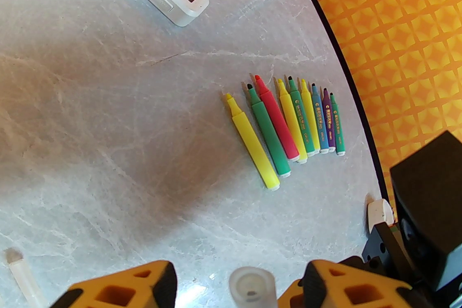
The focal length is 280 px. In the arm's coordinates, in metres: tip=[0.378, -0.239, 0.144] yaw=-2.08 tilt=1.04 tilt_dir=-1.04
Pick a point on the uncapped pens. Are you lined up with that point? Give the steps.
Uncapped pens: at (291, 124)
Going straight down, the gripper lands at: (106, 241)
Error right in the image ≈ 0.227 m
Error up in the image ≈ 0.152 m
Image right, in the arm's axes = (cos(yaw), sin(yaw)) = (cos(-2.08), sin(-2.08)) = (-0.487, -0.873)
Image up, in the arm's axes = (-sin(yaw), cos(yaw)) = (0.873, -0.487)
Move = error right * image right + error up * image up = 0.227 * (-0.487, -0.873) + 0.152 * (0.873, -0.487) = (0.022, -0.272) m
Target = tip + move = (0.378, -0.239) + (0.022, -0.272) = (0.400, -0.511) m
Distance to move = sqrt(0.022^2 + (-0.272)^2) = 0.273 m
Lined up (within 0.02 m)? 0.273 >= 0.02, so no
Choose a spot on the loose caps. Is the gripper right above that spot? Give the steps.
Loose caps: at (23, 277)
Going straight down, the gripper lands at: (106, 241)
Error right in the image ≈ -0.069 m
Error up in the image ≈ -0.038 m
Image right, in the arm's axes = (cos(yaw), sin(yaw)) = (cos(-2.08), sin(-2.08)) = (-0.487, -0.873)
Image up, in the arm's axes = (-sin(yaw), cos(yaw)) = (0.873, -0.487)
Move = error right * image right + error up * image up = -0.069 * (-0.487, -0.873) + (-0.038) * (0.873, -0.487) = (0.000, 0.079) m
Target = tip + move = (0.378, -0.239) + (0.000, 0.079) = (0.378, -0.160) m
Distance to move = sqrt(0.000^2 + 0.079^2) = 0.079 m
Lined up (within 0.02 m)? 0.079 >= 0.02, so no
